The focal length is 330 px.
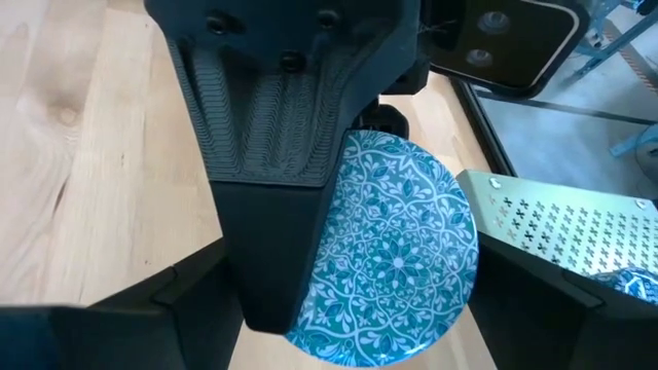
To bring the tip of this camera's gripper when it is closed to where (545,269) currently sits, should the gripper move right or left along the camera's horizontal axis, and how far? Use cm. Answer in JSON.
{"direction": "right", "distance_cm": 3.8}

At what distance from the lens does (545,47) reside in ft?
0.389

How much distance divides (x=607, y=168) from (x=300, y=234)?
287.5 cm

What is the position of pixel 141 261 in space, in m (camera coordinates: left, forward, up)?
(0.140, 0.249, -0.059)

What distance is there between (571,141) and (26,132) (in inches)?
108.39

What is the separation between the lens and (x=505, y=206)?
0.224m

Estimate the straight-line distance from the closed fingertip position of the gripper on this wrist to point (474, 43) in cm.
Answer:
8.9

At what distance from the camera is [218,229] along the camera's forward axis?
0.927 ft

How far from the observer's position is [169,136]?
1.012 feet

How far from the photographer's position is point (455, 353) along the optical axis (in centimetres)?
30.7

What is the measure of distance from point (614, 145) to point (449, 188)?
3172mm

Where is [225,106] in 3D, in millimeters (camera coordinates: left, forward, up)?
(21, 69, 16)

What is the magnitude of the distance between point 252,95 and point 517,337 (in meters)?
0.080

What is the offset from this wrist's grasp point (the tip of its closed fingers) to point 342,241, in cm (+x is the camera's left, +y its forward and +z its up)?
(0.7, -2.6, 0.4)

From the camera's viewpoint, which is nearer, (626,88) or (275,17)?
(275,17)

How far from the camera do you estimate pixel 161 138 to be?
30.5 centimetres

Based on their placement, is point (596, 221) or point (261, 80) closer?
point (261, 80)

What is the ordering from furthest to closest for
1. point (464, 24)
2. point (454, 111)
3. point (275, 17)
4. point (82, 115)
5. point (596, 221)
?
1. point (454, 111)
2. point (82, 115)
3. point (596, 221)
4. point (464, 24)
5. point (275, 17)

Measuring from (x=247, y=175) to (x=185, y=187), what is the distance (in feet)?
0.803

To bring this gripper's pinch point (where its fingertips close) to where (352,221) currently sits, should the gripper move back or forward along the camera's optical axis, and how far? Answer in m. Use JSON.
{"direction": "back", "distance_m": 0.026}

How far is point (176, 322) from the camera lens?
5.9 cm

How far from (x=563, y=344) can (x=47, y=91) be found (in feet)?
1.251

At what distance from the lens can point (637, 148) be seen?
2.407 metres

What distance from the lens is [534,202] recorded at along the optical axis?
0.779 ft

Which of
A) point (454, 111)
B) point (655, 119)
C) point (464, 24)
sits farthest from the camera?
point (655, 119)

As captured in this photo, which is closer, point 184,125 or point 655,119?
point 184,125

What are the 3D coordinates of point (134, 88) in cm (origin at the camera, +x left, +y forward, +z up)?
(18.7, 32.0, 9.1)
